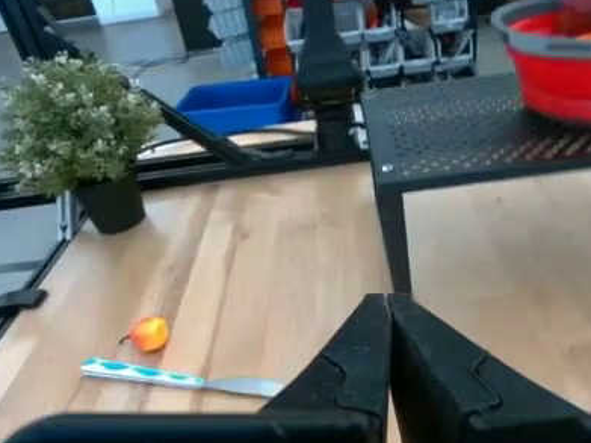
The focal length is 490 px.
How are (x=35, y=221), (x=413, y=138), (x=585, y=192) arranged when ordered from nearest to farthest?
(x=413, y=138) < (x=585, y=192) < (x=35, y=221)

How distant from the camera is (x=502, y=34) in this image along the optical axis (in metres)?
0.380

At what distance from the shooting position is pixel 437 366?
0.068 m

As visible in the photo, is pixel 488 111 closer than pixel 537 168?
No

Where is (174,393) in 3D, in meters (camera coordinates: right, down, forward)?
(-0.100, 0.144, 0.413)

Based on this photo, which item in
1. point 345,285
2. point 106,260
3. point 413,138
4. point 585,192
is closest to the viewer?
point 413,138

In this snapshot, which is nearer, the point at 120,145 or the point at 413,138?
the point at 413,138

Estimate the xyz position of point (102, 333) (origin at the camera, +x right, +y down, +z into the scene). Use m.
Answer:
(-0.189, 0.111, 0.495)

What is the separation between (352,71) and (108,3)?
5.501 meters

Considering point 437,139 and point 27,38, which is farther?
point 27,38

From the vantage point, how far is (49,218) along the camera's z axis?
2.427ft

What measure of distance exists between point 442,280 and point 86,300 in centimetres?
37.8

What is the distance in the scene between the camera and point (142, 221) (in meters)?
0.674

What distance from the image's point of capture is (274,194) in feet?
2.220

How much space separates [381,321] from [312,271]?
1.413 feet

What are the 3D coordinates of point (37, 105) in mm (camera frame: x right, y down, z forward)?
(-271, -123, 538)

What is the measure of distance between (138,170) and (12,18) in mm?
247

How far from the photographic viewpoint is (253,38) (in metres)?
2.724

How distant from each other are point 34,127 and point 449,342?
564 mm

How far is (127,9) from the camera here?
17.447 feet

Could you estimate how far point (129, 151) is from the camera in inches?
23.18

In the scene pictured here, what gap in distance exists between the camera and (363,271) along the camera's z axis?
0.501 metres

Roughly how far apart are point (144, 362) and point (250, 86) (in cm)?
228.8
